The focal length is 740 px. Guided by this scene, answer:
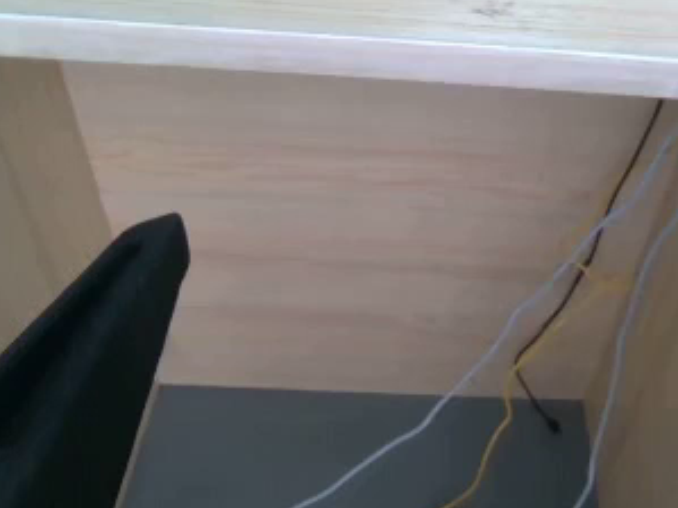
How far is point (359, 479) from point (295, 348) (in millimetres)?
231

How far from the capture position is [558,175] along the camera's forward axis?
929 millimetres

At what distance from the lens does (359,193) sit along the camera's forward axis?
98.3 cm

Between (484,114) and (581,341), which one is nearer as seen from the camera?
(484,114)

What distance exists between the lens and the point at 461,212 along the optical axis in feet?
3.232

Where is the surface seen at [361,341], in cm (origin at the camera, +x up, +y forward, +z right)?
(-14.1, 119.1, 3.7)

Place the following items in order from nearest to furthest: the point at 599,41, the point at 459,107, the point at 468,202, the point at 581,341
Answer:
the point at 599,41, the point at 459,107, the point at 468,202, the point at 581,341

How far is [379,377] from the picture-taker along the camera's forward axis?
1255mm

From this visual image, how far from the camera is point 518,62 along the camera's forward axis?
0.931 feet

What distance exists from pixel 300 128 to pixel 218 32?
64.2cm

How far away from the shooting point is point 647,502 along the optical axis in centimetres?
93.6

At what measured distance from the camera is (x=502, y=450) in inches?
46.63

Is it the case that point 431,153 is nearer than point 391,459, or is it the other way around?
point 431,153

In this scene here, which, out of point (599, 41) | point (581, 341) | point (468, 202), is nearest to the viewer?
point (599, 41)

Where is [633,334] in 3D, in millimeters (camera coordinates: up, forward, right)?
(-114, 1003, 411)

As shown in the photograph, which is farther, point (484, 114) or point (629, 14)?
point (484, 114)

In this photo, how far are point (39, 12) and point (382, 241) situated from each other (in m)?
0.767

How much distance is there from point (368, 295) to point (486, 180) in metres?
0.274

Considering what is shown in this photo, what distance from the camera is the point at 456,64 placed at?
0.286m

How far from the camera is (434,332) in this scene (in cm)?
116.3

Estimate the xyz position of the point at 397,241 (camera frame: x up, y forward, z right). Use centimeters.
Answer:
(1.6, 103.6, 8.3)

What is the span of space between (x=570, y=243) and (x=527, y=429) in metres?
0.364

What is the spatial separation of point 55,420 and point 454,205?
2.996 feet
